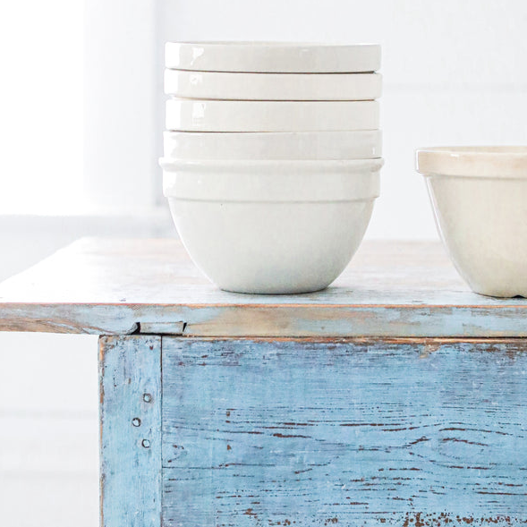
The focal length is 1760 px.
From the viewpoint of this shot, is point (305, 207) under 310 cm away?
Yep.
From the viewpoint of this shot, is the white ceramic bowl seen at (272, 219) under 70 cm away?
Nope.
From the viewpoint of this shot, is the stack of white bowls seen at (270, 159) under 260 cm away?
Yep.
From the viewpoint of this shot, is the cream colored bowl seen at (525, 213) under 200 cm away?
Yep.
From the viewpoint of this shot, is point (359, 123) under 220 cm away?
Yep.
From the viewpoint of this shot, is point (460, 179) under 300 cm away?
Yep.
